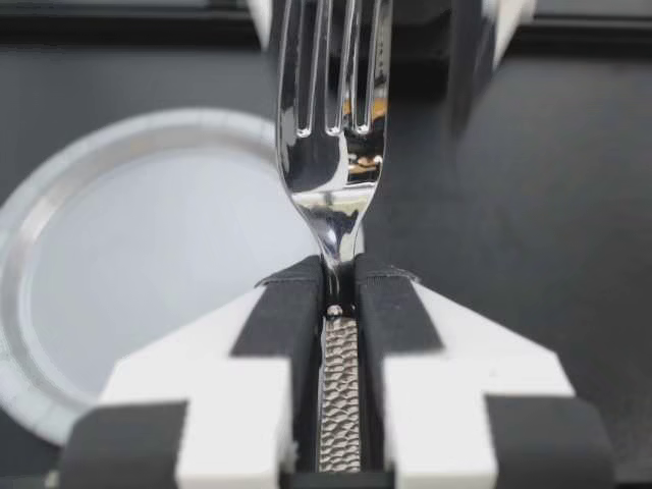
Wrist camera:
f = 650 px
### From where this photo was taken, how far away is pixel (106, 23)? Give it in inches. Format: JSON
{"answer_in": 19.7}

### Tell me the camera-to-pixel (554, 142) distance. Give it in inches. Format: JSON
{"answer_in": 17.9}

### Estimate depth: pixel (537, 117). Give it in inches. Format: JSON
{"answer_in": 18.3}

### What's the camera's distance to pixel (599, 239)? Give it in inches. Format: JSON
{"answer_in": 16.3}

